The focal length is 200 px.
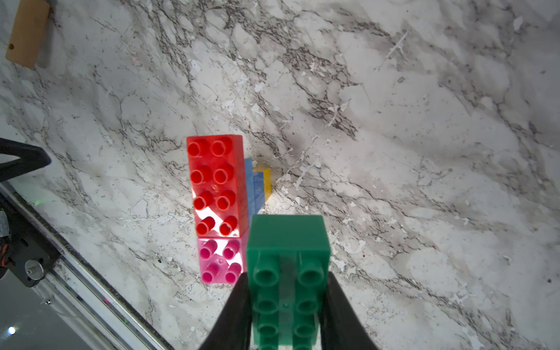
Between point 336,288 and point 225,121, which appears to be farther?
point 225,121

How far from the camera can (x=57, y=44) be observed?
0.254 metres

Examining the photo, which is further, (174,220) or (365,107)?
(174,220)

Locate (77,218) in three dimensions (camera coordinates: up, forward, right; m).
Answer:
(-0.061, 0.282, -0.293)

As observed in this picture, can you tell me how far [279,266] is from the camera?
0.231 feet

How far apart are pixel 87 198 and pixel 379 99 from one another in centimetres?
40.1

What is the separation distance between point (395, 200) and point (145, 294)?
0.358 m

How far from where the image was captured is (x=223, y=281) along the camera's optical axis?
13.4cm

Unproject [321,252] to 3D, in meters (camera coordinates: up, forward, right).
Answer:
(-0.026, 0.070, 0.014)

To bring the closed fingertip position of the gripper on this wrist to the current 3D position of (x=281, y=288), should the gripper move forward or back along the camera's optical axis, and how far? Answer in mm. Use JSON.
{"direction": "back", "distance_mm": 23}

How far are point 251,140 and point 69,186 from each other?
27.2cm

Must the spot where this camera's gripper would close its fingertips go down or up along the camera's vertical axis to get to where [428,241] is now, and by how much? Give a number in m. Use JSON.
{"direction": "down", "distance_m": 0.023}

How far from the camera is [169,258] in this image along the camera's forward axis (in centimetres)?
27.1

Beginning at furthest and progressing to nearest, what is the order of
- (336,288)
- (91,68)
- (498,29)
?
(91,68) > (498,29) > (336,288)

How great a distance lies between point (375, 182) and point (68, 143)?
407 mm

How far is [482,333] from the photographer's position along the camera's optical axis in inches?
9.15

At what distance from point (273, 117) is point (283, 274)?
0.188 m

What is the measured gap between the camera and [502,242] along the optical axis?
0.717ft

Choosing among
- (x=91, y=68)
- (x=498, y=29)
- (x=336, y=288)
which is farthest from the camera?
(x=91, y=68)

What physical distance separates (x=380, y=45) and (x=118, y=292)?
0.459m

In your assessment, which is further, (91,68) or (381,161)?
(91,68)

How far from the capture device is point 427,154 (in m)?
0.218

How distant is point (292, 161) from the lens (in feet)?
0.774

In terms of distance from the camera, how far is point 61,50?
25.5cm

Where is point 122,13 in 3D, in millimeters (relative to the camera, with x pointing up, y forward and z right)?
(183, 240, -195)

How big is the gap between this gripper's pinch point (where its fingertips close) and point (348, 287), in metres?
0.190

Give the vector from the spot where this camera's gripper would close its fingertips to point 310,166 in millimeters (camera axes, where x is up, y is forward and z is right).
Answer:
(59, 139, 34)
